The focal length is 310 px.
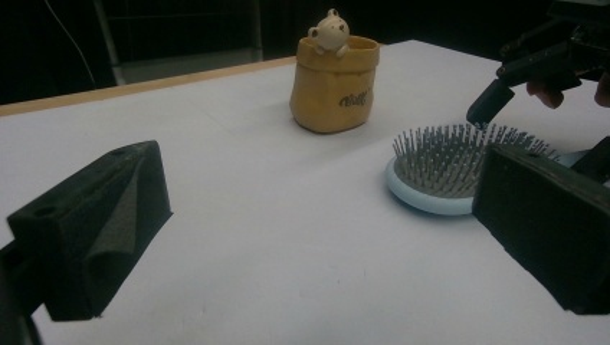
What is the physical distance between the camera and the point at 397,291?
215 millimetres

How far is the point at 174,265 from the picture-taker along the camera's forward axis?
8.89 inches

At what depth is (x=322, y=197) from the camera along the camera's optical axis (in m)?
0.297

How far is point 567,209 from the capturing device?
0.065 m

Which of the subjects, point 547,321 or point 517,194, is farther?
point 547,321

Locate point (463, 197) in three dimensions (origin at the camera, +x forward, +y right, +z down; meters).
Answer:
(0.262, 0.134, 0.021)

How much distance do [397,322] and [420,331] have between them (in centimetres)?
1.4

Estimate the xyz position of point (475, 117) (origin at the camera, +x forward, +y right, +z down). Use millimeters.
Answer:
(375, 205, -67)

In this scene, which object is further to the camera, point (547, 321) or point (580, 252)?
point (547, 321)

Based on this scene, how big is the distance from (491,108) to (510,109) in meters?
0.161

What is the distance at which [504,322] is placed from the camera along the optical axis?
19.6 cm

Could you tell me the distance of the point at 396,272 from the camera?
0.748ft

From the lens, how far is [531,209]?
73 mm

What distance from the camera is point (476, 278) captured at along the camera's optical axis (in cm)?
22.3

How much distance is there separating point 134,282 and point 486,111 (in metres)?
0.393

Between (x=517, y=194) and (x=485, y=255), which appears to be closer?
(x=517, y=194)

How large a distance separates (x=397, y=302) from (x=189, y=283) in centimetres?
14.2
